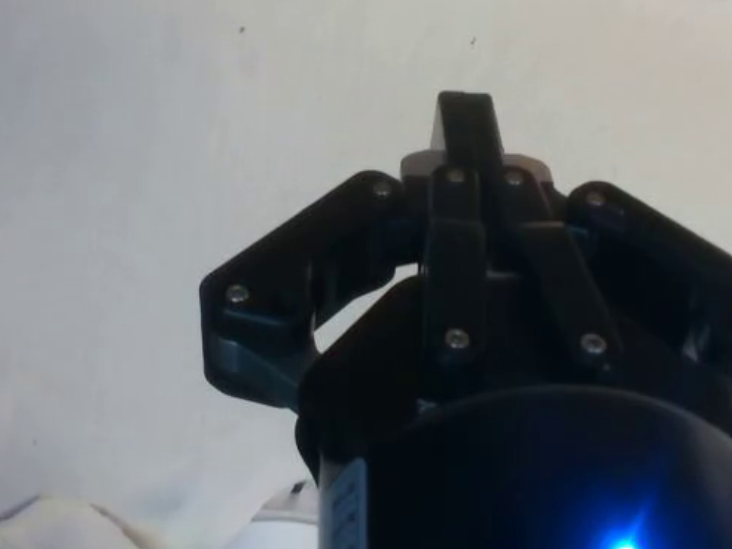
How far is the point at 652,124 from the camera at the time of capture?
0.51m

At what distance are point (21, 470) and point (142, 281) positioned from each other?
253 mm

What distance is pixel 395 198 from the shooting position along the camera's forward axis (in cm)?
18.2

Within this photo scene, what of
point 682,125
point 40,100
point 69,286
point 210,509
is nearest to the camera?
point 40,100

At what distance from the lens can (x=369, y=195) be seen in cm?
18.0

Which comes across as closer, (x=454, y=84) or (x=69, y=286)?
(x=454, y=84)

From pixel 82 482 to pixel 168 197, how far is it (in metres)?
0.33

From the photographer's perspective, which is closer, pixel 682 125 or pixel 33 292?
pixel 682 125

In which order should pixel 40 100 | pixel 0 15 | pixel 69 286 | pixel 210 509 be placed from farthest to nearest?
pixel 210 509
pixel 69 286
pixel 40 100
pixel 0 15

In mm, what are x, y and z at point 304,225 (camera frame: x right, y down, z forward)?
(-12, -9, 172)

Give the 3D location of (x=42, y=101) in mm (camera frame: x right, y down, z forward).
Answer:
(-168, -89, 464)

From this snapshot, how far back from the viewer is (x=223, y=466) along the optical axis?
0.74 m

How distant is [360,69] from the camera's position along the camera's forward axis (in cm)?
46.6

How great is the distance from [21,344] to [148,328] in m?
0.09

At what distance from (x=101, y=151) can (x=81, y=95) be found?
0.04m

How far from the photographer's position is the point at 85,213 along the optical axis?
1.718 ft

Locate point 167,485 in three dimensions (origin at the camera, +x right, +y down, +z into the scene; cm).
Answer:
(-16.5, 17.6, 75.1)

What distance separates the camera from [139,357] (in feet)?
2.06

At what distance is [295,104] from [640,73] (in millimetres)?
182

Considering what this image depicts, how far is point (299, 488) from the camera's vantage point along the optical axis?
2.552ft

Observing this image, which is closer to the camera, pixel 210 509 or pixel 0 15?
pixel 0 15

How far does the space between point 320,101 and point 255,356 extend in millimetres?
340

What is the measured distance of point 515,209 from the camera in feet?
0.56
